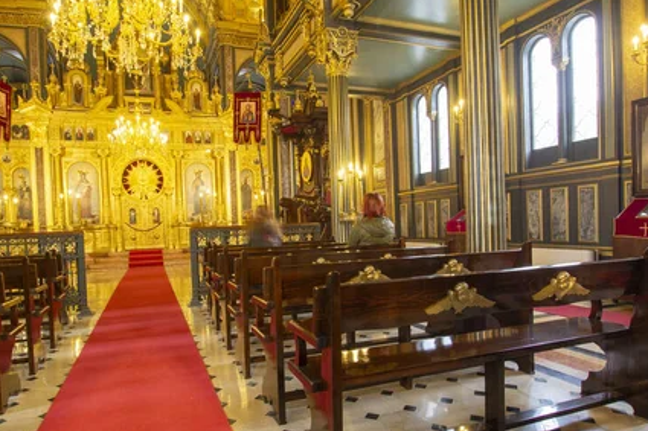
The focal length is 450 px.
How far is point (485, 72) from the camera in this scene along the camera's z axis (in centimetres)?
560

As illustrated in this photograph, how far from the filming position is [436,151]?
1376 centimetres

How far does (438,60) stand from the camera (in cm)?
1297

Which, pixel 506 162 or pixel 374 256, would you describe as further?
pixel 506 162

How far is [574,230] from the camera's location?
30.1 ft

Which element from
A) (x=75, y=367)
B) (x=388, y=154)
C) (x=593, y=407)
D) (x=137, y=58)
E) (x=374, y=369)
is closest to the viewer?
(x=374, y=369)

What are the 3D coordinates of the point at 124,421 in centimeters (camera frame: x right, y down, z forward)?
(-154, 159, 335)

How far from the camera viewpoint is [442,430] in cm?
286

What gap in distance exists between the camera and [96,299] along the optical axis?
929 centimetres

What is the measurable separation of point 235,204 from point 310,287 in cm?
1824

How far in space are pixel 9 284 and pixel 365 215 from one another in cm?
419

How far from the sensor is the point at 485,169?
554 cm

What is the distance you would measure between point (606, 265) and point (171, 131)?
67.0ft

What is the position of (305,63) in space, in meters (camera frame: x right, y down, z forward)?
(-0.49, -3.81, 11.59)

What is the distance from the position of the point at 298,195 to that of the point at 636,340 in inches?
463

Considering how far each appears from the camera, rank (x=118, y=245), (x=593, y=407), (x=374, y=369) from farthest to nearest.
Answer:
1. (x=118, y=245)
2. (x=593, y=407)
3. (x=374, y=369)

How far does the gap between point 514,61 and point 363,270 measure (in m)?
8.82

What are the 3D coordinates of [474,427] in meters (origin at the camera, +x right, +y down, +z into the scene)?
(0.96, 1.37, 2.93)

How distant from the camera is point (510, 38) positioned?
10.7 m

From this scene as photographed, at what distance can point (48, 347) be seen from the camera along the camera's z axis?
543 cm

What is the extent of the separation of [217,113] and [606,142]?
55.4 feet

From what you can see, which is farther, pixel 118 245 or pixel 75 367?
pixel 118 245

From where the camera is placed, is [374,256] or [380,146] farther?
[380,146]
